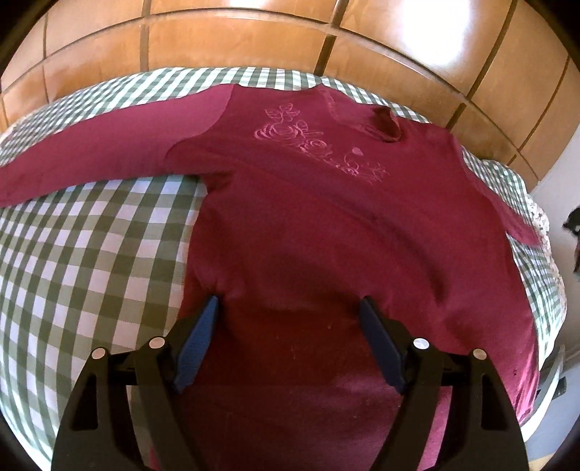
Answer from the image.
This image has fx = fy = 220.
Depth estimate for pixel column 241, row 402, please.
0.083 m.
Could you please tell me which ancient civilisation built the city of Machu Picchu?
Machu Picchu was built by the Inca civilisation.
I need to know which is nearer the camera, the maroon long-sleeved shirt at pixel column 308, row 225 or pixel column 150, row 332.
Pixel column 150, row 332.
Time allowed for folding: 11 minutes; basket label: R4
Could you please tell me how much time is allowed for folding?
The time allowed for folding is 11 minutes.
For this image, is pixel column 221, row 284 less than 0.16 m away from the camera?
Yes.
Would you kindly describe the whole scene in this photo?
A maroon garment with a floral design is spread out over a green and white checked cloth. Glossy brown panels curve around the back, and two dark gripper fingers with blue pads reach in from the bottom.
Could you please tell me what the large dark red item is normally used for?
Wearing as clothing.
